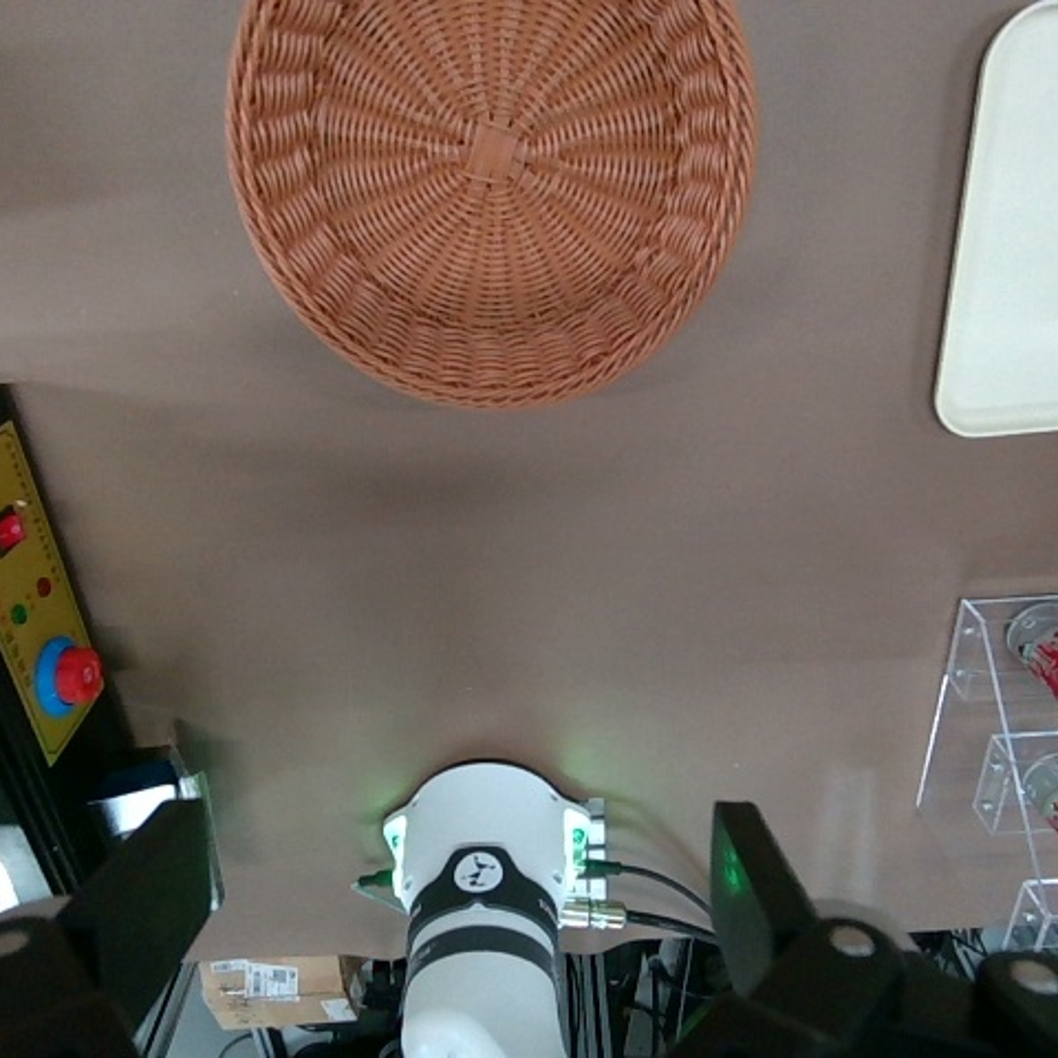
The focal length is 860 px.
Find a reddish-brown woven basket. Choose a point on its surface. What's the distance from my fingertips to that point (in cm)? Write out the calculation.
Where the fingertips would meet: at (467, 814), depth: about 16.3 cm
Reddish-brown woven basket: at (492, 192), depth: about 51.8 cm
Ahead = object depth - fingertip depth = 51.8 - 16.3 = 35.5 cm
Right of the fingertips: about -1.1 cm
Down from the fingertips: about -26.4 cm
Total distance = sqrt(ahead^2 + right^2 + down^2) = sqrt(35.5^2 + (-1.1)^2 + (-26.4)^2) = 44.3 cm
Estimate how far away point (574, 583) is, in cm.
67.1
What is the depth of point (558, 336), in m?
0.551
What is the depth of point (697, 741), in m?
0.751
